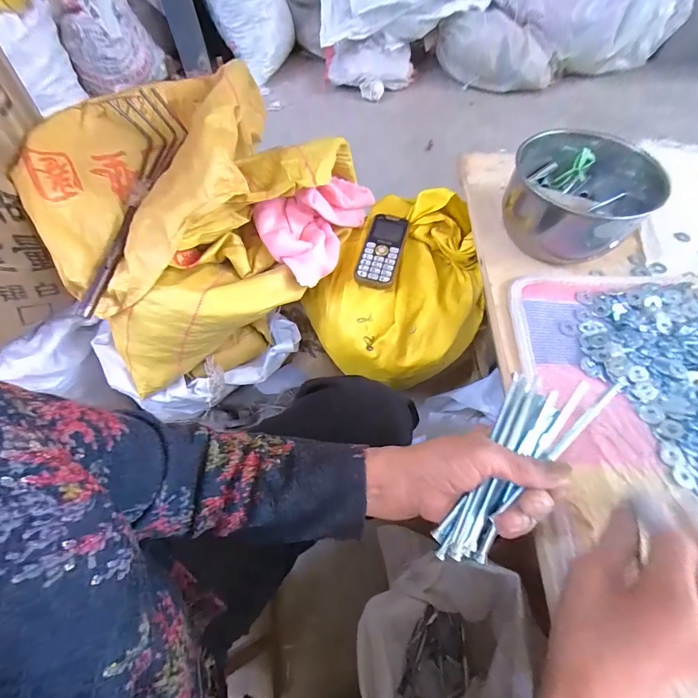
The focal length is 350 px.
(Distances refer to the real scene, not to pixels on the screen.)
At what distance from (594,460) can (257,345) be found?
0.493 metres

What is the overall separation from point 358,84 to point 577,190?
1.608 metres

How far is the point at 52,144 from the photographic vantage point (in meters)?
0.470

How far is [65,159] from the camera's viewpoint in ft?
1.498

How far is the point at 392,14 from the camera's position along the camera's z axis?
1.681 m

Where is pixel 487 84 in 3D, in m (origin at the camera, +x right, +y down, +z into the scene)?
(0.686, -1.308, 1.732)

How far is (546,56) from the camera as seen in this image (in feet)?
5.354

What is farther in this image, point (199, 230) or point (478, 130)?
point (478, 130)

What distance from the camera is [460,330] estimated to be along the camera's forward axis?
0.499 m

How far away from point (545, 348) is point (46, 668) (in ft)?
1.465

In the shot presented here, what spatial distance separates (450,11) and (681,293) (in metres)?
2.039

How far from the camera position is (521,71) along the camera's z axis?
1.682 m

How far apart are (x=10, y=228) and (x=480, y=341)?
2.128 feet

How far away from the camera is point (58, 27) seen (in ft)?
4.090

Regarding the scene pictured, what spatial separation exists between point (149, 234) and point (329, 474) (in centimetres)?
36.1

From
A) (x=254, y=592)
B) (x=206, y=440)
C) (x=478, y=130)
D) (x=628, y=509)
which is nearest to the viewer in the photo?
(x=628, y=509)

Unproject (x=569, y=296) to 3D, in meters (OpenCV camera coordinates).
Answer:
(0.264, -0.062, 0.420)

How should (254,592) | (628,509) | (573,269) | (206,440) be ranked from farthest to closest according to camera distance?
(573,269), (254,592), (206,440), (628,509)

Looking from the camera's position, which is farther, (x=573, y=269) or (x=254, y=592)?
(x=573, y=269)

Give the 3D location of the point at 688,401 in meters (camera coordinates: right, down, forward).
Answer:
(0.332, 0.051, 0.343)

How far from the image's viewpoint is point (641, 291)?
41.5 centimetres

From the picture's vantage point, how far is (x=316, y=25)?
2022 mm
